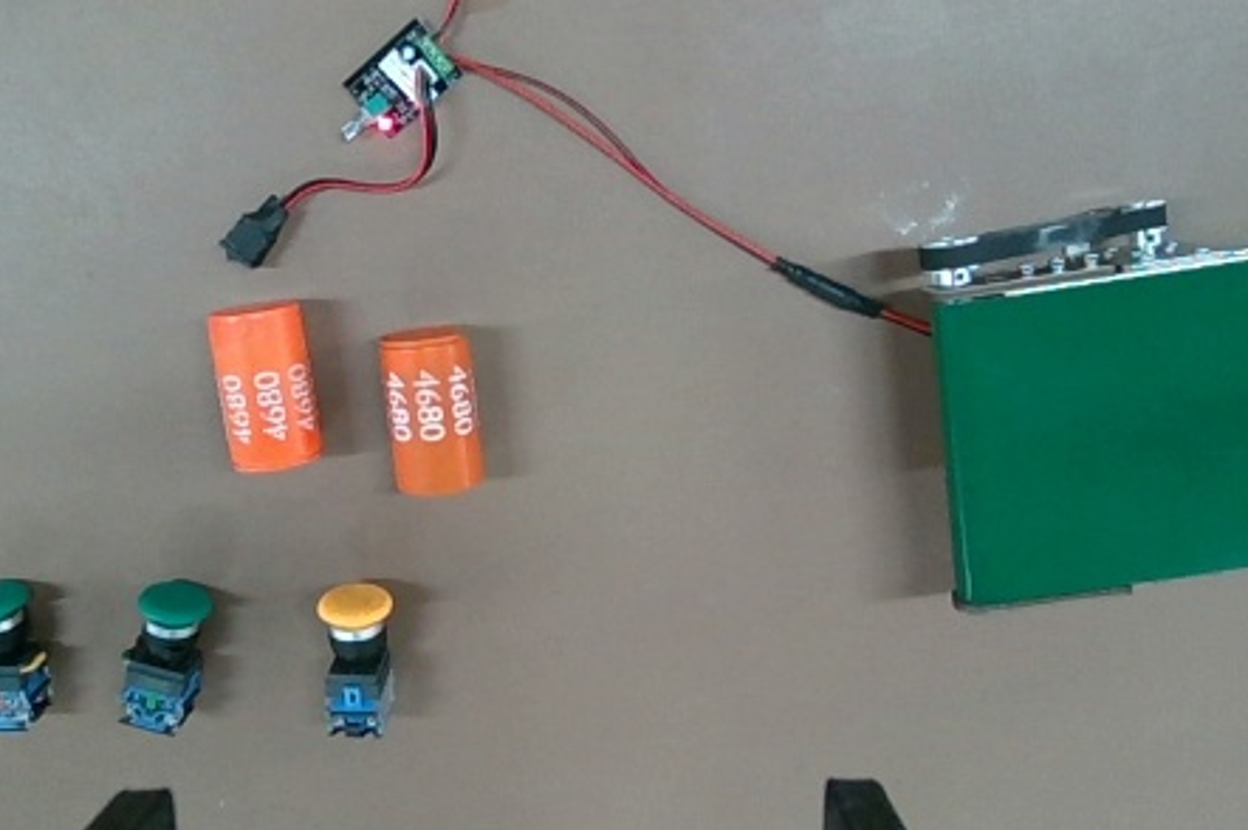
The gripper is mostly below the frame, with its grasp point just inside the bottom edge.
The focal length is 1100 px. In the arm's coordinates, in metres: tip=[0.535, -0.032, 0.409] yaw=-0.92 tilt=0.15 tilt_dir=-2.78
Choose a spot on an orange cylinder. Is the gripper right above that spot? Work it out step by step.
Orange cylinder: pixel (427, 362)
Going straight down, the gripper lands at: (591, 331)
Offset right in the image: about -0.079 m
Offset up in the image: about -0.009 m
Image right, in the arm's axes = (cos(yaw), sin(yaw)) = (cos(-0.92), sin(-0.92)) = (0.606, -0.796)
Image up, in the arm's axes = (-sin(yaw), cos(yaw)) = (0.796, 0.606)
Move = offset right * image right + offset up * image up = -0.079 * (0.606, -0.796) + (-0.009) * (0.796, 0.606) = (-0.055, 0.057) m
New position = tip + move = (0.535, -0.032) + (-0.055, 0.057) = (0.480, 0.025) m
Distance to move = sqrt((-0.055)^2 + 0.057^2) = 0.079 m
Lined up (within 0.02 m)? 0.079 >= 0.02, so no
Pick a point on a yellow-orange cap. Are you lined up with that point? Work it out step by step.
Yellow-orange cap: pixel (357, 608)
Going straight down, the gripper lands at: (591, 331)
Offset right in the image: about -0.125 m
Offset up in the image: about -0.142 m
Image right, in the arm's axes = (cos(yaw), sin(yaw)) = (cos(-0.92), sin(-0.92)) = (0.606, -0.796)
Image up, in the arm's axes = (-sin(yaw), cos(yaw)) = (0.796, 0.606)
Move = offset right * image right + offset up * image up = -0.125 * (0.606, -0.796) + (-0.142) * (0.796, 0.606) = (-0.189, 0.013) m
New position = tip + move = (0.535, -0.032) + (-0.189, 0.013) = (0.346, -0.019) m
Distance to move = sqrt((-0.189)^2 + 0.013^2) = 0.189 m
Lined up (within 0.02 m)? 0.189 >= 0.02, so no
